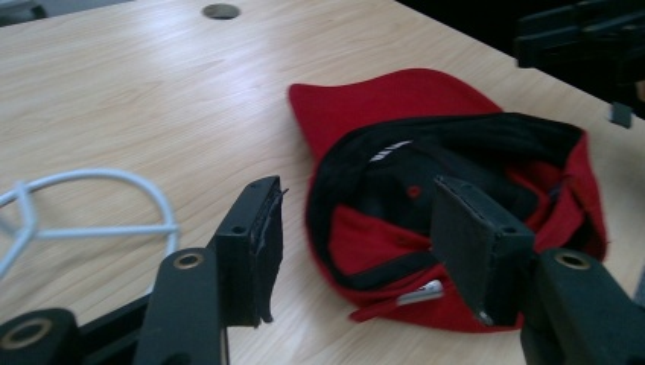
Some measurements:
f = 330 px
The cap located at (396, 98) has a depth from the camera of 33 cm.
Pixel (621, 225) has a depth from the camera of 27 cm.
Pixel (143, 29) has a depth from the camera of 39 cm.
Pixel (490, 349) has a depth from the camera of 20 cm.
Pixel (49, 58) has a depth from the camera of 33 cm.
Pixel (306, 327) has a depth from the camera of 19 cm.
